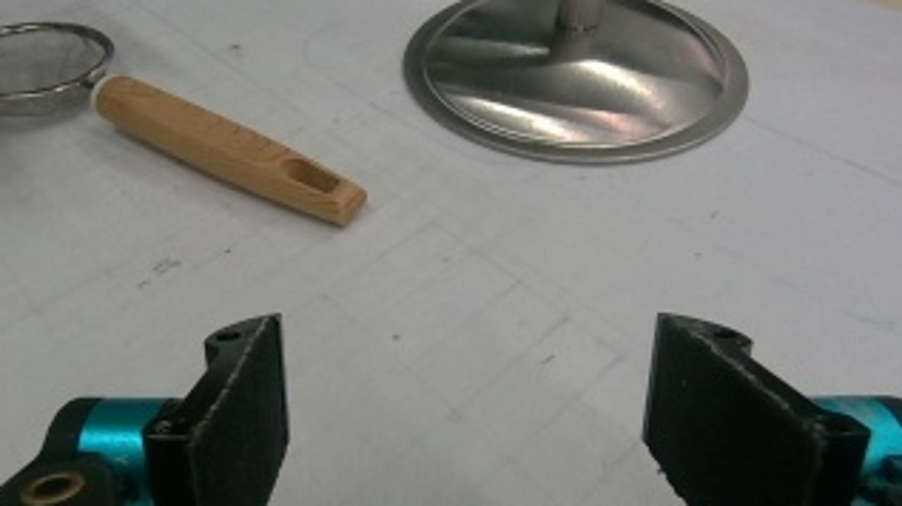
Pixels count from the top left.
### Imagine wiping the image blank with a sideways stroke beginning at the left border. Does the thin metal shank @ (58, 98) vanish ahead of the centre point?
yes

### If the photo were rotated 180 degrees, would the thin metal shank be to the left or right of the wooden handle?
right

